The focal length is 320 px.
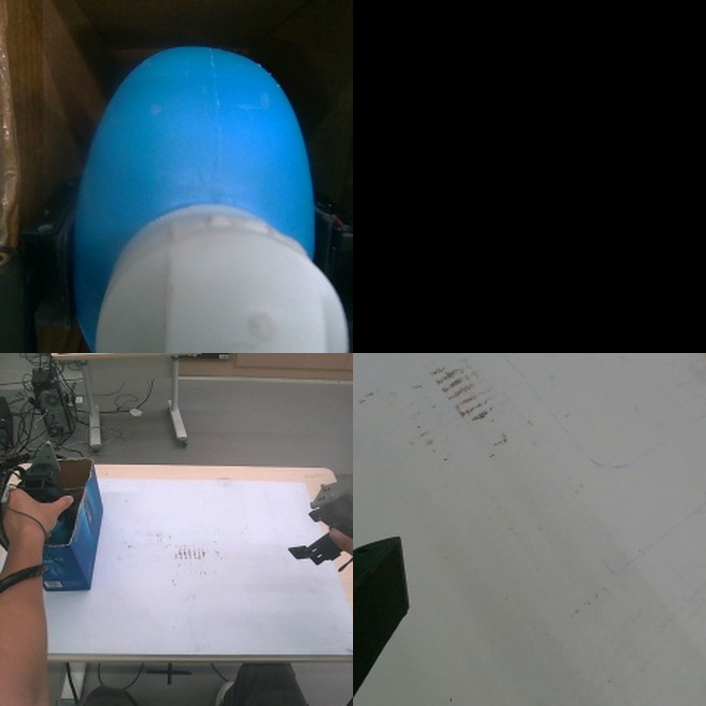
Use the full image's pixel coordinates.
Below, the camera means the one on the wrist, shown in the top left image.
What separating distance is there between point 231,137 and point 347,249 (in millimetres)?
37

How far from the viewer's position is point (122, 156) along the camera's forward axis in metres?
0.073

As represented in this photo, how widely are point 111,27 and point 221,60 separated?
0.097 metres

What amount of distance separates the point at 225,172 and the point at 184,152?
1.0 cm

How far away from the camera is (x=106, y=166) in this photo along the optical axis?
2.93 inches

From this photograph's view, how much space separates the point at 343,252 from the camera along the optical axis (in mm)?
76

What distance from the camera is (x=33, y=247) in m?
0.069

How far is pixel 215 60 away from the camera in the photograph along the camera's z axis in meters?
0.082

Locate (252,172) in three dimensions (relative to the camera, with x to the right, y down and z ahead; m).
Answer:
(0.017, -0.001, 0.074)

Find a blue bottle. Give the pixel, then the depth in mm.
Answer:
(199, 147), 72 mm

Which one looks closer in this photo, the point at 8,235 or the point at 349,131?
the point at 8,235

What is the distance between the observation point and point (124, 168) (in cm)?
7.2

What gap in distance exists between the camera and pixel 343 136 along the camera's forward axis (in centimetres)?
10.6

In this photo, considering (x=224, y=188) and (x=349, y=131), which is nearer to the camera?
(x=224, y=188)

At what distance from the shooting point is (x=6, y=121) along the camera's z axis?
6.7 centimetres

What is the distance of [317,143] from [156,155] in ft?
0.193

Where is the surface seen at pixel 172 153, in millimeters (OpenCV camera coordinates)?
(-1, -5, 71)

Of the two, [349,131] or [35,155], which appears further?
[349,131]
